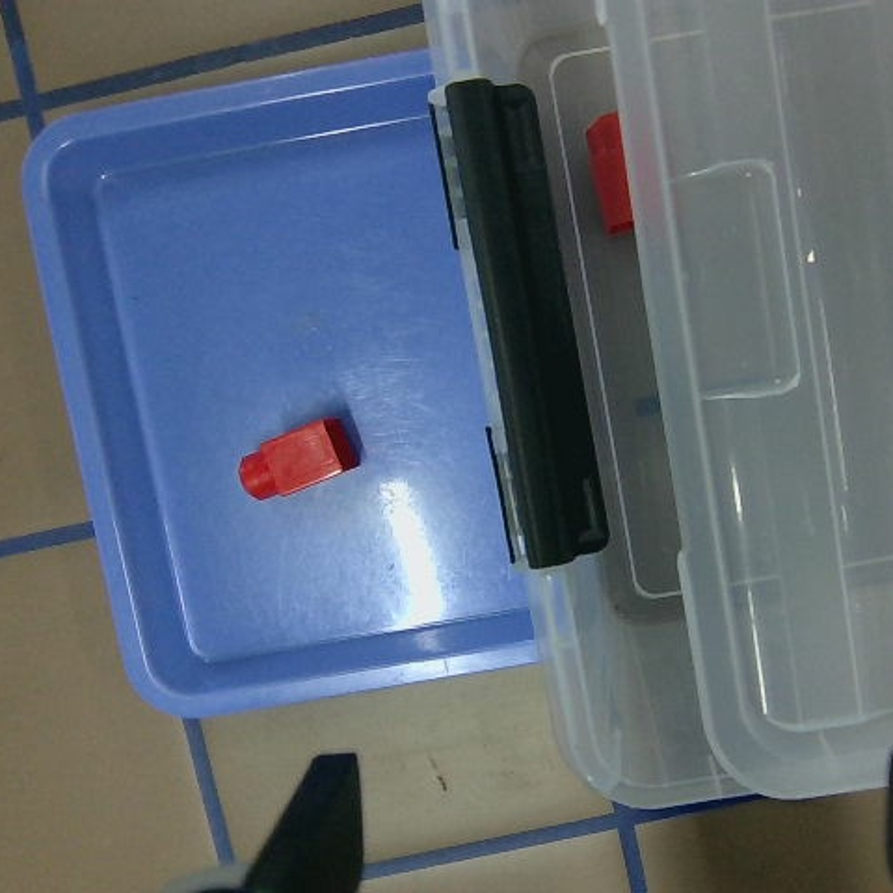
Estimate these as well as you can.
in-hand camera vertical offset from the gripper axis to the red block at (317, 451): up: 0.9 in
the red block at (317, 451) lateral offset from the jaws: left: 5.8 in
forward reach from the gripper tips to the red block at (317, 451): 12.3 in
